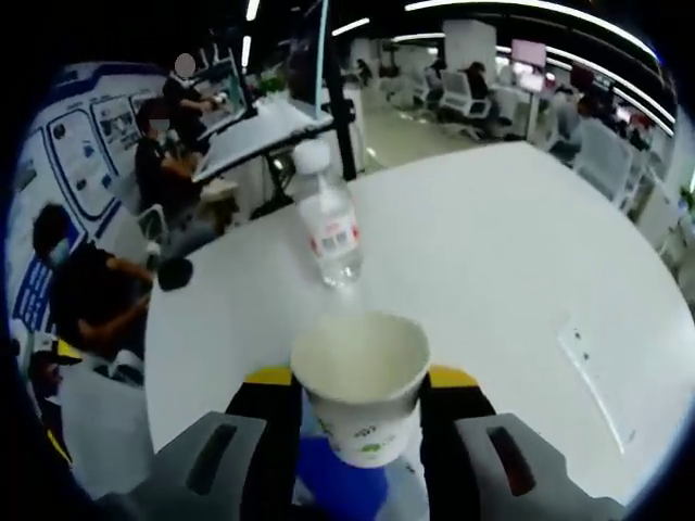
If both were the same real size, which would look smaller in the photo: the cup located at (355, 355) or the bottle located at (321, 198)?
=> The bottle.
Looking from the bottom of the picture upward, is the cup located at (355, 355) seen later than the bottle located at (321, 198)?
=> No.
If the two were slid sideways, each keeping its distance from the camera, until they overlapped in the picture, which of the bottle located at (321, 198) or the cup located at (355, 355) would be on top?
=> The cup.
